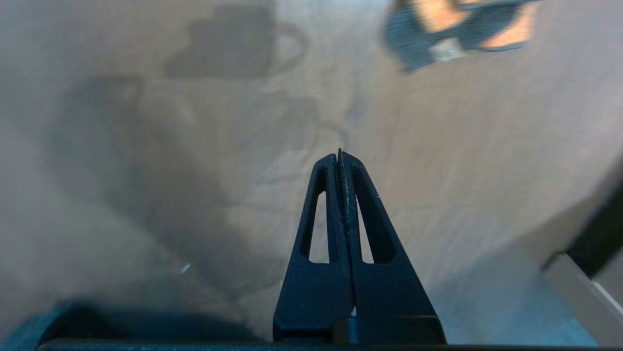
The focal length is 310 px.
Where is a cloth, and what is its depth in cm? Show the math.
Pixel: (457, 29)
Edges: (384, 36), (530, 36)
Span in the image = 530 - 384 = 146 px
True span ≈ 13.7 cm
Distance = focal length · true span / span in the image = 310 · 13.7 / 146 = 29.1 cm
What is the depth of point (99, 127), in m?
0.300
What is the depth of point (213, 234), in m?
0.406
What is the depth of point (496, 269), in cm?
51.4
